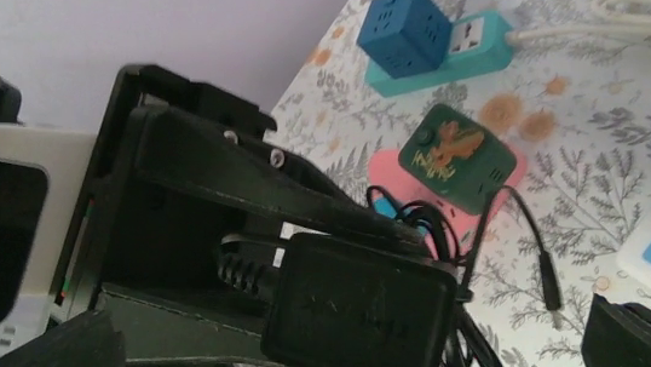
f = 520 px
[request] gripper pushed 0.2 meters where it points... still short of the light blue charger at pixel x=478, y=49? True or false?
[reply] True.
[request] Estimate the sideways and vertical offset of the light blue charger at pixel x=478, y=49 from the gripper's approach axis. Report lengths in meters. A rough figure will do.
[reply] The gripper should go 0.10 meters right and 0.05 meters down.
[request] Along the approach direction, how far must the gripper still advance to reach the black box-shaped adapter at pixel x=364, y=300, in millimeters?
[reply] Still 6 millimeters.
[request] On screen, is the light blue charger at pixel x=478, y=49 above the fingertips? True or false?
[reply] True.
